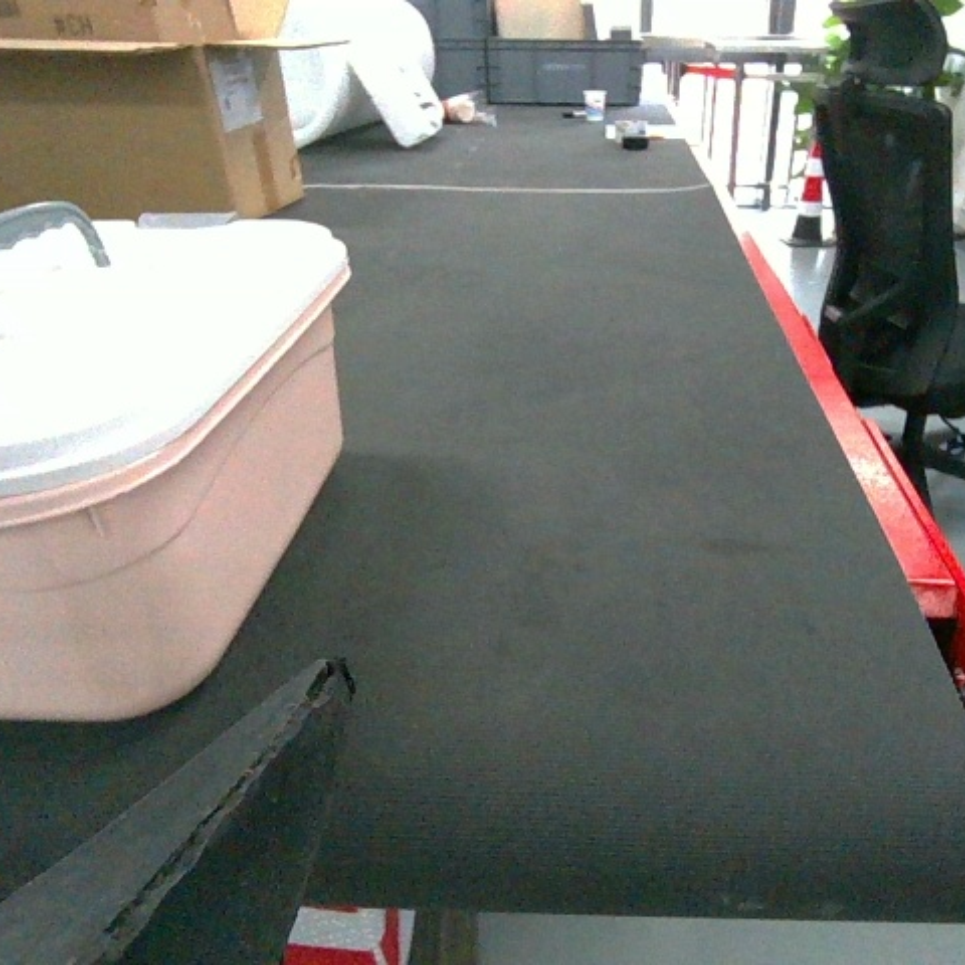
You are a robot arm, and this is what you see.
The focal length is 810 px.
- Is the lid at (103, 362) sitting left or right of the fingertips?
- Left
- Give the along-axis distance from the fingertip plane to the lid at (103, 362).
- 23.8 cm
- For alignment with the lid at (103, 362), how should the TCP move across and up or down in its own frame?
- 21.7 cm left / 4.7 cm down
